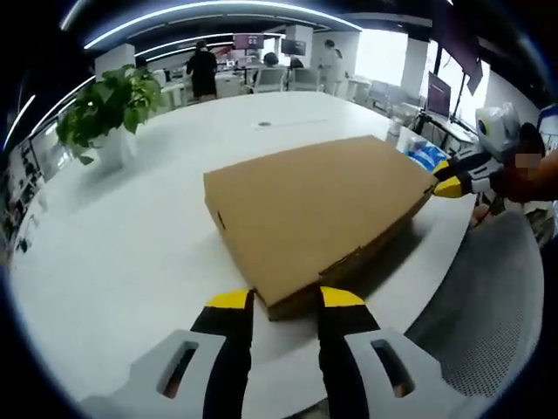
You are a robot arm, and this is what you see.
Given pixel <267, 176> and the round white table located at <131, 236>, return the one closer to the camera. For pixel <267, 176> versus the round white table located at <131, 236>, closer to the camera is pixel <267, 176>.
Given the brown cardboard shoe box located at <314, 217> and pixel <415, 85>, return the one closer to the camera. For the brown cardboard shoe box located at <314, 217> versus pixel <415, 85>, closer to the camera is the brown cardboard shoe box located at <314, 217>.
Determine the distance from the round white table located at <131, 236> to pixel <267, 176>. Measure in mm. From the round white table located at <131, 236> to pixel <267, 176> it is 254mm.
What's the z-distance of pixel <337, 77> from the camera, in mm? Along the camera's viewing axis, pixel <337, 77> is 2793mm out.
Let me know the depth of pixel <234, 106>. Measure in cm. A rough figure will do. The camera sees pixel <234, 106> at a depth of 74cm.
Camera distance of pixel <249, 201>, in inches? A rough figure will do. Pixel <249, 201> sits 6in from the camera.
